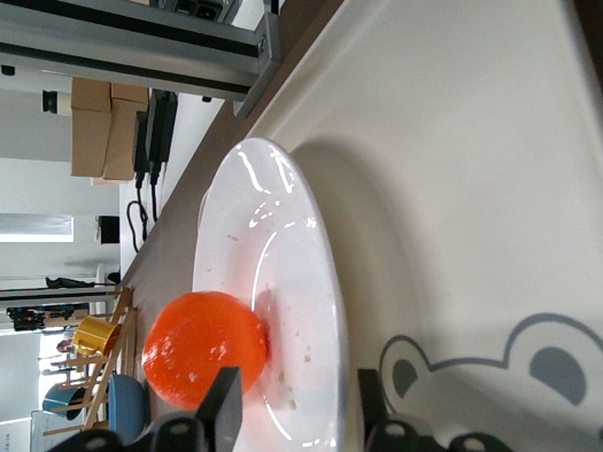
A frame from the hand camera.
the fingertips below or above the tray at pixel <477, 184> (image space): below
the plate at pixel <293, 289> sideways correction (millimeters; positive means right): -10
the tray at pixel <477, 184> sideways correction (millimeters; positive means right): +62
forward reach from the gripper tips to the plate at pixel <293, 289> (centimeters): 11.2
